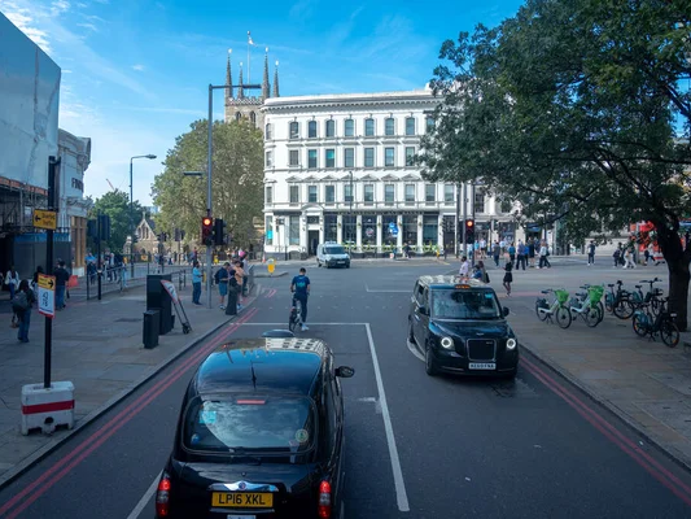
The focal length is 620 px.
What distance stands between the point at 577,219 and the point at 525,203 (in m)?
2.94

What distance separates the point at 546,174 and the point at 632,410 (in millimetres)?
8406

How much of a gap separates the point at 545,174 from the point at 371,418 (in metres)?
10.0

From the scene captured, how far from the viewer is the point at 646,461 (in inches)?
309

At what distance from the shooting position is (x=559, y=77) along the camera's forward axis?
41.7 ft

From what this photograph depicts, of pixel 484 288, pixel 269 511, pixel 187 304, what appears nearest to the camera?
pixel 269 511

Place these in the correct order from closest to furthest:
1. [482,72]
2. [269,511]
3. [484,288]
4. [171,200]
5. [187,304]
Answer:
[269,511] < [484,288] < [482,72] < [187,304] < [171,200]

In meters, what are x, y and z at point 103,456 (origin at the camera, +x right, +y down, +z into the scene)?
(-3.10, 2.51, 7.87)

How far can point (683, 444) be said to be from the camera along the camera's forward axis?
8.28 m

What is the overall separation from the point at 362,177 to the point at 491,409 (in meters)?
57.6

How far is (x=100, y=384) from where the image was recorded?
447 inches

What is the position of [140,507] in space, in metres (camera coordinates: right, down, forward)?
(-2.09, 2.53, 6.29)

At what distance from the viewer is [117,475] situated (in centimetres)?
720

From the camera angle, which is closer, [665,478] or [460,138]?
[665,478]

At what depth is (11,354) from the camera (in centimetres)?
1395

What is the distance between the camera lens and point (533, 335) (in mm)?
16942

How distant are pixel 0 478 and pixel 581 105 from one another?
11523mm

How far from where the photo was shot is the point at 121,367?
41.9ft

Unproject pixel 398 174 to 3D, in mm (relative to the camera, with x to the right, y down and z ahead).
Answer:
(5664, -9059, 66160)

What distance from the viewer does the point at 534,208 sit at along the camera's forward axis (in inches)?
758

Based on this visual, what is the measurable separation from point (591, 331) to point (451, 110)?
10.6 metres

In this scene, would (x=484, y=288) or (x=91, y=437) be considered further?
(x=484, y=288)

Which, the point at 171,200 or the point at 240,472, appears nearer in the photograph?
the point at 240,472
